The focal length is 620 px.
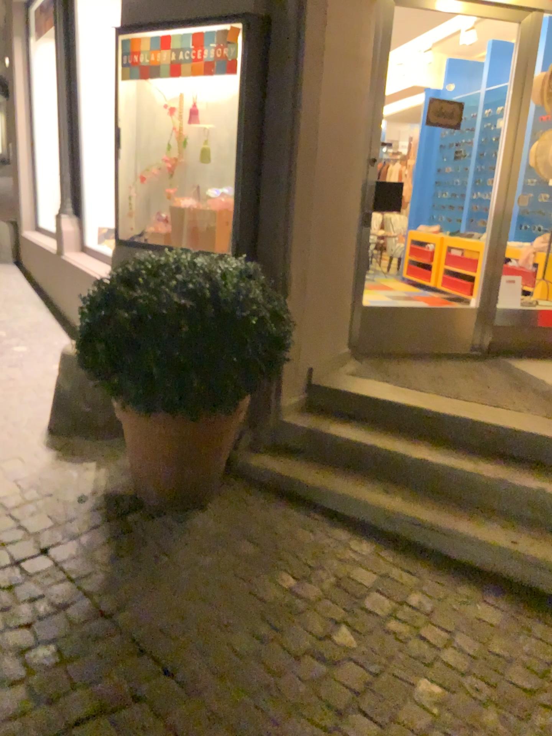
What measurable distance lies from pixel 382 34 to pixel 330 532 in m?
2.61

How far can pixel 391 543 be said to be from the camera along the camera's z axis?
2.43 m

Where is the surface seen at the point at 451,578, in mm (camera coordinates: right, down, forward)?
(648, 800, 2262)

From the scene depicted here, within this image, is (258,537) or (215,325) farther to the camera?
(258,537)

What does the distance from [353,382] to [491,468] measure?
848 mm

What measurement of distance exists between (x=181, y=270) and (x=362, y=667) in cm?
144

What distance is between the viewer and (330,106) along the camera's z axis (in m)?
2.84

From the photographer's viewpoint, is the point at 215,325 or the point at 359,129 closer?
the point at 215,325

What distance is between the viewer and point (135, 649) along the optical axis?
1.77 meters

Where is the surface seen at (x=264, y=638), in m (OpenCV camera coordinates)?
(-0.03, 0.84, 1.85)

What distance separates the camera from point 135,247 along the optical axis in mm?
3002

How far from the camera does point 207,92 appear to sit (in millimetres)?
2748

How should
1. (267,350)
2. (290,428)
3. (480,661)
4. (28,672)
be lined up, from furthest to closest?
(290,428)
(267,350)
(480,661)
(28,672)

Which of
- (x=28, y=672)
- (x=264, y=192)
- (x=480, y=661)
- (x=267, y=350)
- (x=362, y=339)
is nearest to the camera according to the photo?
(x=28, y=672)

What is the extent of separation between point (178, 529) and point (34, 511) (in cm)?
57

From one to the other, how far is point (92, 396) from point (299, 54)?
1769 millimetres

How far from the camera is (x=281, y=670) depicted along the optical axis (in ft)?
5.72

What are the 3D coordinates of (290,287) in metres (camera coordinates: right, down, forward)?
(0.07, -0.33, 2.83)

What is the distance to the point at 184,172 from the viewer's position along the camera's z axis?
290cm

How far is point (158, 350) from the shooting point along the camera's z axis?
2.07m

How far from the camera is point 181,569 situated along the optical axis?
2.15 m

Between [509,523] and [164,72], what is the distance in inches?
94.0
